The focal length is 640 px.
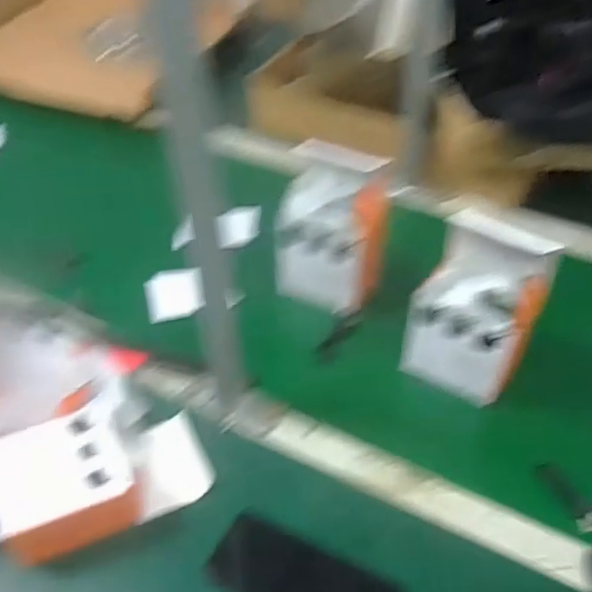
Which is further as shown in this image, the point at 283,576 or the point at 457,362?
the point at 457,362

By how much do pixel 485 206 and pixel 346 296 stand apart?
251 millimetres

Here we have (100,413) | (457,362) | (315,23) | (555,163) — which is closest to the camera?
(100,413)

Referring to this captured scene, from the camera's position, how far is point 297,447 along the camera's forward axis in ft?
1.96

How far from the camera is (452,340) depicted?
2.078 ft

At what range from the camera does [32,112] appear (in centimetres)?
112.9

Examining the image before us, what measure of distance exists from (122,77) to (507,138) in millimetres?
794

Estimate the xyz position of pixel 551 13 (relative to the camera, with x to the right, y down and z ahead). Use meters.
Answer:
(0.323, -0.348, 0.919)

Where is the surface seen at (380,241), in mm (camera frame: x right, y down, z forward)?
(91, -54, 730)

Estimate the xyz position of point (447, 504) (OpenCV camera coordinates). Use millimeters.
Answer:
(139, 194, 573)

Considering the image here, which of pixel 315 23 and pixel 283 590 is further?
pixel 315 23

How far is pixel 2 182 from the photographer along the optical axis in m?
0.99

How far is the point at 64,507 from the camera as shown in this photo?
49.5cm

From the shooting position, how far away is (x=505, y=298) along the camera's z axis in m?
0.60

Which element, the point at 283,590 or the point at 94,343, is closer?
the point at 283,590

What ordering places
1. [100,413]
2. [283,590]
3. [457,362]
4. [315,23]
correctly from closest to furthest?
[283,590], [100,413], [457,362], [315,23]

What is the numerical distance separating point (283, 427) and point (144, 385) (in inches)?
6.00

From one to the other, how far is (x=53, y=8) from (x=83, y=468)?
1.07 m

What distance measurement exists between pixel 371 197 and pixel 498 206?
0.24 metres

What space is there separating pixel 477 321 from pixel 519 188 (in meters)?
0.31

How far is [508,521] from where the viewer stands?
56.2 centimetres

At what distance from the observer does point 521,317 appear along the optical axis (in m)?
0.61

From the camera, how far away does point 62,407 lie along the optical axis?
562mm
